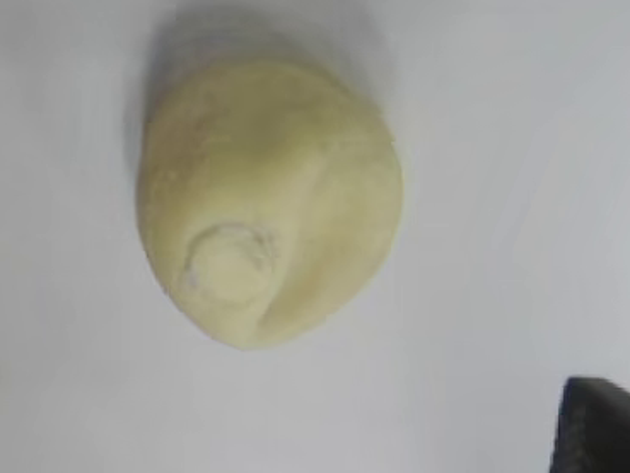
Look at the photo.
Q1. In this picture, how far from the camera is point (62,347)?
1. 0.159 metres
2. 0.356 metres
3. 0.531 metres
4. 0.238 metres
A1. 4

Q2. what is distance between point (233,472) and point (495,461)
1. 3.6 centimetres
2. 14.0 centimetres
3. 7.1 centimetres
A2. 3

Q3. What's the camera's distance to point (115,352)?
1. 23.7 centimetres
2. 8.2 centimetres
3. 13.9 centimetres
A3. 1

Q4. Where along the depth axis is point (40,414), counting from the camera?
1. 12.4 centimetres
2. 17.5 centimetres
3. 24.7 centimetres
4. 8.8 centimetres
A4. 3

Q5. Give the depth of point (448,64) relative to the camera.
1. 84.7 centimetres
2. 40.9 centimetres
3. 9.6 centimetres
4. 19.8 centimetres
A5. 4

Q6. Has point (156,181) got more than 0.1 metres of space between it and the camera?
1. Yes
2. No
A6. 1

